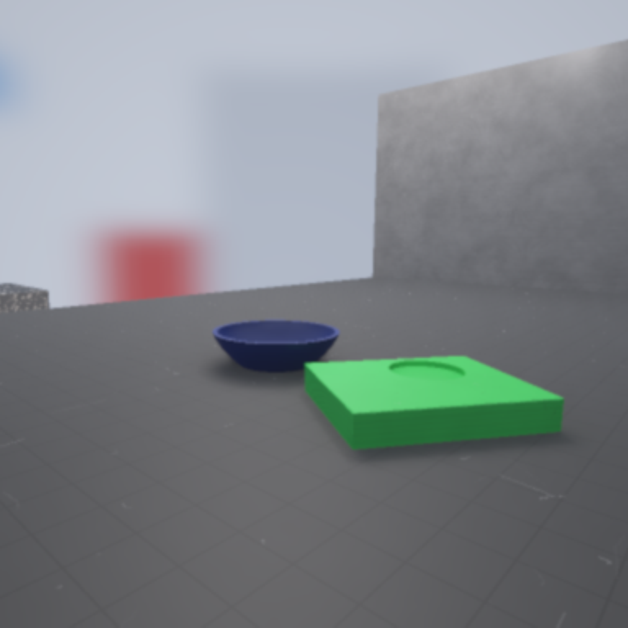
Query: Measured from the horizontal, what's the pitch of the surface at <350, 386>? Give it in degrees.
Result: 0
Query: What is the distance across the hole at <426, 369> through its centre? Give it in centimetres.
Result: 5.0
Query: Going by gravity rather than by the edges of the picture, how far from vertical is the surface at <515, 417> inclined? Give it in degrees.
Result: 0
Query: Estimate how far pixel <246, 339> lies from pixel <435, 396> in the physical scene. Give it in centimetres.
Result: 21.6
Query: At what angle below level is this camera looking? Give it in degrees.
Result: 9
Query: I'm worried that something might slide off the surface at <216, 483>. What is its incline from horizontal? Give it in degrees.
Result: 0
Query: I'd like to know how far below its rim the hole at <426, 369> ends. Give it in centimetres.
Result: 0.4
